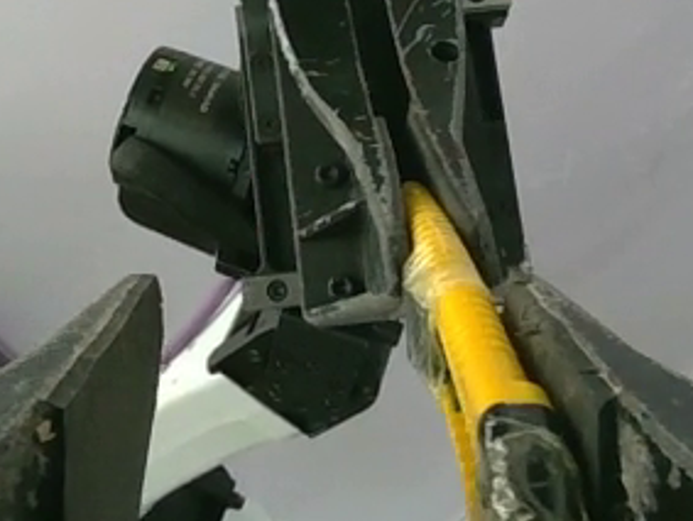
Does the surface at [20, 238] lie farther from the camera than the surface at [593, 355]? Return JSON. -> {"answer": true}
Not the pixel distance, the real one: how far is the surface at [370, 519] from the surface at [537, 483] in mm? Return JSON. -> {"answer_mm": 867}
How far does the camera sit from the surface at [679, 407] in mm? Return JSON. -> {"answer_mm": 94}
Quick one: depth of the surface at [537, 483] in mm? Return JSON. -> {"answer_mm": 102}
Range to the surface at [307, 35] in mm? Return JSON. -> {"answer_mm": 245}
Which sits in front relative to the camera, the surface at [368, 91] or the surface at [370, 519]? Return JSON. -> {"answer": "surface at [368, 91]"}
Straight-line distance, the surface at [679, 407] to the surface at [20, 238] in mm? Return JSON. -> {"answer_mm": 735}
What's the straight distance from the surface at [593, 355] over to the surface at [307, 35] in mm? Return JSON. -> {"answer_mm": 158}
